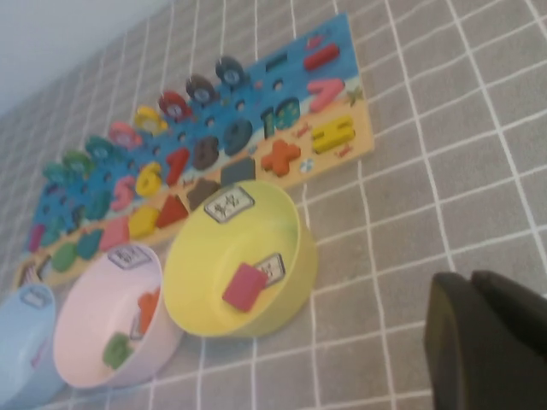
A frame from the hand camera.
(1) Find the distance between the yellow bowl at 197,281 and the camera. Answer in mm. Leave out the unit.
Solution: 404
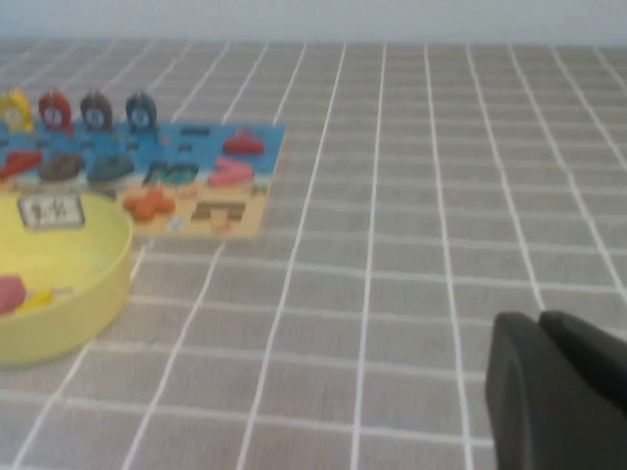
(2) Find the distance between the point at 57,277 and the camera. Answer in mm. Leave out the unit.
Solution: 362
